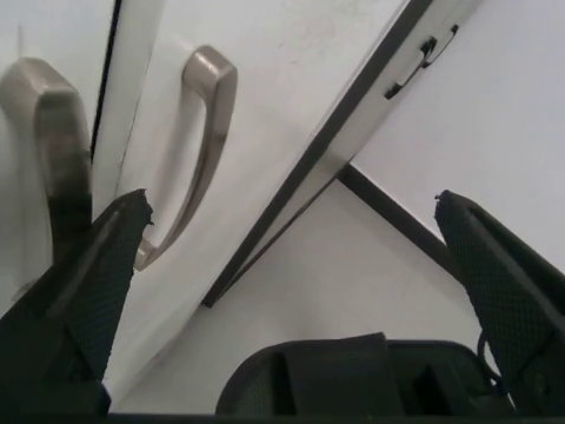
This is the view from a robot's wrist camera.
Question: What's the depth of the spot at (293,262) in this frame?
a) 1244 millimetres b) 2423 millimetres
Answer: a

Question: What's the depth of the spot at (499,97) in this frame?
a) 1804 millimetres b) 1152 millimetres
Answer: b

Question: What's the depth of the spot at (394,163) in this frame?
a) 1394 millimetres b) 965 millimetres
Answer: a

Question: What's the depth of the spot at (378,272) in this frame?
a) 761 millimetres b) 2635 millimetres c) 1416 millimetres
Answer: c

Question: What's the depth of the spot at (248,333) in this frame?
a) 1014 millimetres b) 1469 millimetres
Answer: a

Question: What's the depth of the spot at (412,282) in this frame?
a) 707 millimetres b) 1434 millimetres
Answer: b

